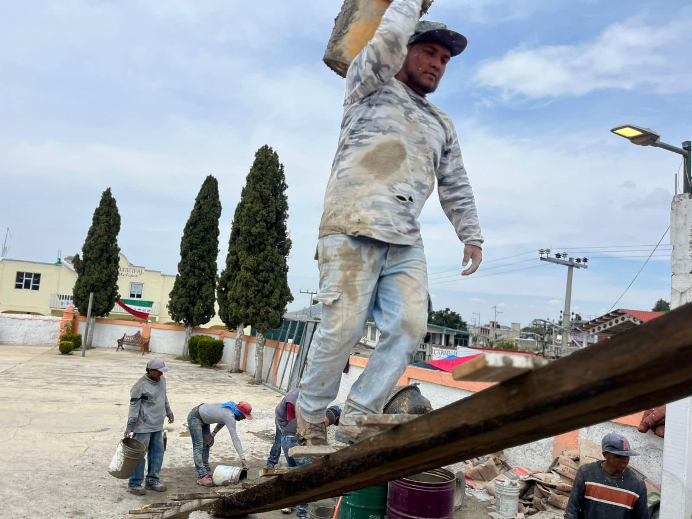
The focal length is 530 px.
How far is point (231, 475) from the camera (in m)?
4.91
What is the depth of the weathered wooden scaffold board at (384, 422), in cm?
171.1
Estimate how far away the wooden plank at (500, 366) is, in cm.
120.7
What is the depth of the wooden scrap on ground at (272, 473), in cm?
270.9
